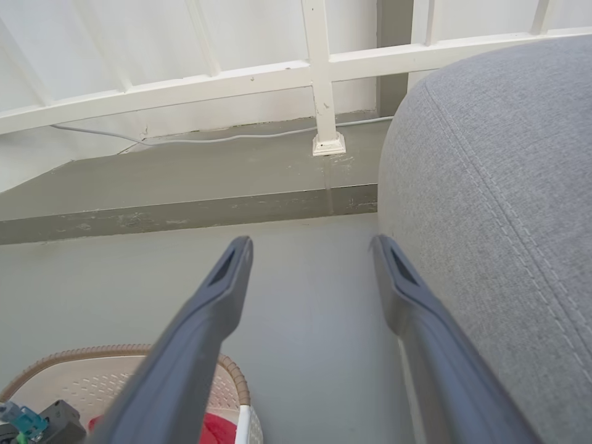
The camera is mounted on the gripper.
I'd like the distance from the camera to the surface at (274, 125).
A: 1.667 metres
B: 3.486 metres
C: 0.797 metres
C

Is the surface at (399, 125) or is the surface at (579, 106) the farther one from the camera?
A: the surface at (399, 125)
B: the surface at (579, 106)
A

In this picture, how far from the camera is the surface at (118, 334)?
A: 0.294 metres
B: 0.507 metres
B

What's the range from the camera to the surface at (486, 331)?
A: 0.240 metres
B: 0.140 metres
B

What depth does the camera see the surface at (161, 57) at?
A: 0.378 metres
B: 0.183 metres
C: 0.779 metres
C

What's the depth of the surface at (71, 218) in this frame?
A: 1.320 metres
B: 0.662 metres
B

